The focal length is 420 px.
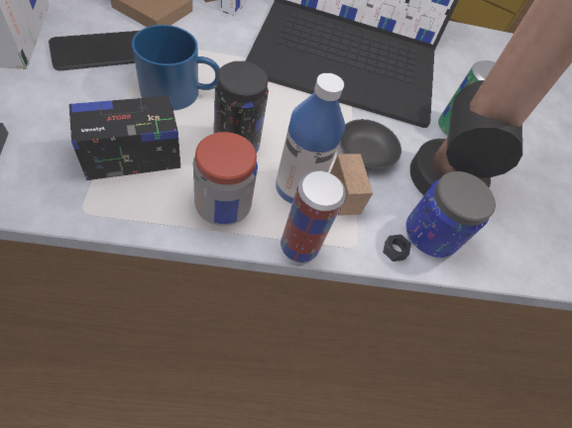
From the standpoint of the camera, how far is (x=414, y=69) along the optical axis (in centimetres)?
79.2

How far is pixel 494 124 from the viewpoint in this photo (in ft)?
1.679

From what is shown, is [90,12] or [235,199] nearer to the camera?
[235,199]

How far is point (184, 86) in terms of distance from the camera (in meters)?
0.625

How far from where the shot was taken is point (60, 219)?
52.6cm

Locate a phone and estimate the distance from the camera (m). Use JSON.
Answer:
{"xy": [91, 51], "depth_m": 0.682}

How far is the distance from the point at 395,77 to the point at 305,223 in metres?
0.440

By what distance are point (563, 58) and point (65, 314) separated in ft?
3.722

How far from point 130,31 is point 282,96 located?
288mm

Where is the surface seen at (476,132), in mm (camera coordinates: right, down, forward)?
(239, -103, 522)

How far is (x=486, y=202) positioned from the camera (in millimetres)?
520

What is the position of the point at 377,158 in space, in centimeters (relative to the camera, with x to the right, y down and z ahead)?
(14.6, -9.0, 66.4)

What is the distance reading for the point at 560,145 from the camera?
0.763 meters

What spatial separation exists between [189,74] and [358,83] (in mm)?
300

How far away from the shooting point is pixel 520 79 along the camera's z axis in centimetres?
46.8

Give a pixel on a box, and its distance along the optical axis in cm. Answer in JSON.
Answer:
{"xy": [151, 2], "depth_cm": 74.9}

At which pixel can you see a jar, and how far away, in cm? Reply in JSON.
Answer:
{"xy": [241, 100], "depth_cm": 51.9}

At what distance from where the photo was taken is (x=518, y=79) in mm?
470

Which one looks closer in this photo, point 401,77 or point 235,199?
point 235,199
